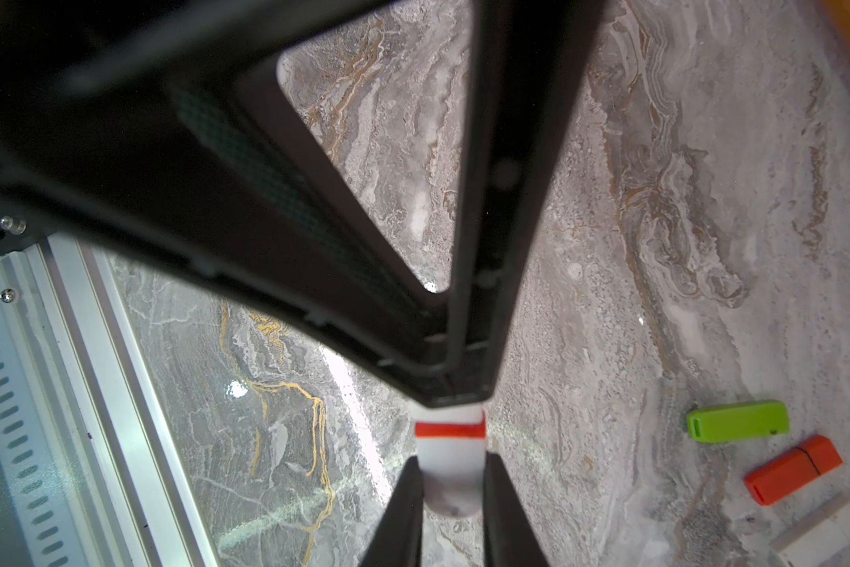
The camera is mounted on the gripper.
**If a cloth were dragged sideways across the view toward the right, which would be the final one it met, the green drive at [737, 421] or the white usb drive at [450, 448]?
Options: the white usb drive | the green drive**
the green drive

**Which way, left or right in the camera's view, would the white usb drive at [450, 448] move if kicked on the side turned toward the green drive at [737, 421]?
Options: left | right**
left

**Is the horizontal gap from the orange-red drive at [793, 477] to the right edge bigger than half the image width?
Options: yes | no**
no

